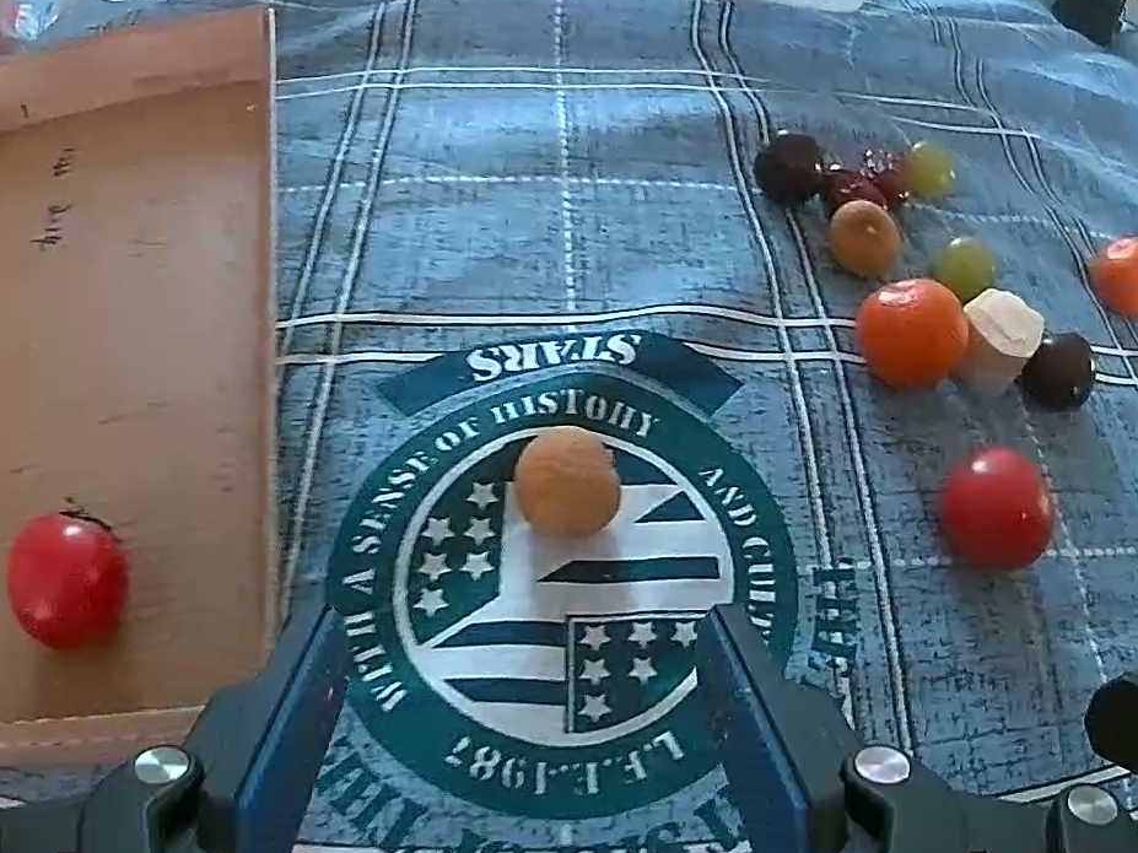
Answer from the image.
(1) To look directly at the shallow brown cardboard tray at <22, 314>, should a person facing the camera head-on turn left or right?
Solution: right
(2) If the camera swivels sideways, in which direction, left or right, is the shallow brown cardboard tray at <22, 314> lost before it is ever centred?
Solution: right
